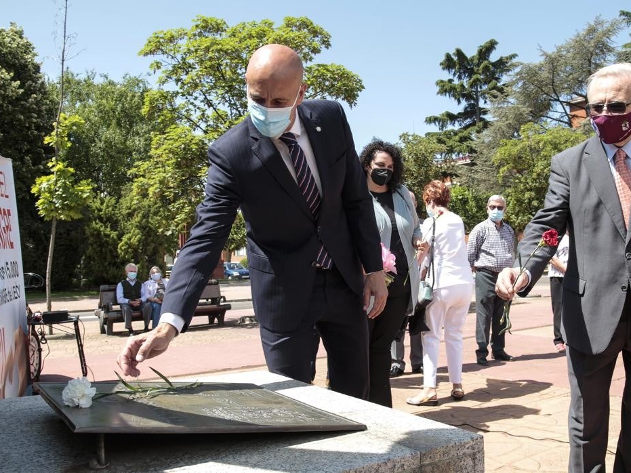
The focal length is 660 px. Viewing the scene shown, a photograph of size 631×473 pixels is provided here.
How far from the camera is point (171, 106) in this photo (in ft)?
50.6

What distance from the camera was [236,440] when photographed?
79.1 inches

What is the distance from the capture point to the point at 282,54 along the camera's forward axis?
2.72 metres

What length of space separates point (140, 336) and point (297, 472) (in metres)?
0.80

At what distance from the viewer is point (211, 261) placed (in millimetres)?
2632

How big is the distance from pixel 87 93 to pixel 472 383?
143 feet

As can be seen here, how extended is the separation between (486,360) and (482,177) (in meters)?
36.6

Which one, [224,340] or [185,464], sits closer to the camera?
[185,464]

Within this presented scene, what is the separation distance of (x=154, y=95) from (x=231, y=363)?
820 centimetres

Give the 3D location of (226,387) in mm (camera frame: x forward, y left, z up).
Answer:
(2627, 352, -597)

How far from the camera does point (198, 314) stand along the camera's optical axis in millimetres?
14792

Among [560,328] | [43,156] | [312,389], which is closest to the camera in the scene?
[312,389]

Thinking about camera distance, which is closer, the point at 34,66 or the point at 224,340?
the point at 224,340

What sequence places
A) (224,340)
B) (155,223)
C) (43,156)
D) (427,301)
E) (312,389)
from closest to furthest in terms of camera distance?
1. (312,389)
2. (427,301)
3. (224,340)
4. (155,223)
5. (43,156)

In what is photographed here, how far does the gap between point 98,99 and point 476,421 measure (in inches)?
1686

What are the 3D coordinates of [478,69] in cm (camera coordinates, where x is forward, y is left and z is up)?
(5765, -1442, 1475)

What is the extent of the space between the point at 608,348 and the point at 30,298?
27.1 meters

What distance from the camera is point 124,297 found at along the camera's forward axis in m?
14.5

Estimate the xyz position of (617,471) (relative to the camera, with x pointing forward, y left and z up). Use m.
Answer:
(3.11, -1.45, -1.13)

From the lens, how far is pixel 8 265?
17.7 feet

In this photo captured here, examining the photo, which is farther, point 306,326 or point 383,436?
point 306,326

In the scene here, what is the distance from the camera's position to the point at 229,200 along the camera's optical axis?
9.42 ft

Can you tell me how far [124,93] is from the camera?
43.4 meters
